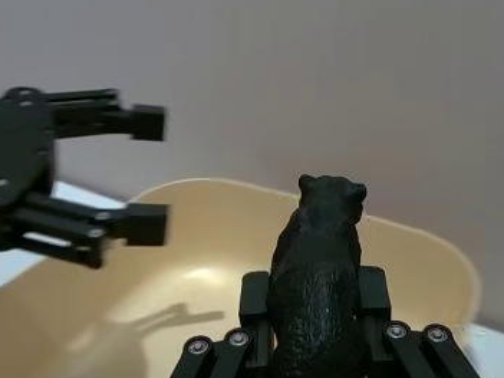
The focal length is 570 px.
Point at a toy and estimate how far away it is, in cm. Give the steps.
Position in the image: (319, 270)
Edge pixels: (269, 291), (359, 290)
Apparent span = √((359 − 269)² + (291 − 290)²) = 90 px
Physical span ≈ 2.6 cm
Depth = focal length × physical span / apparent span = 570 × 2.6 / 90 = 16.5 cm
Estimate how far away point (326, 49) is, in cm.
36.6
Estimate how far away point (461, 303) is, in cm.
33.5
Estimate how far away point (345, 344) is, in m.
0.148
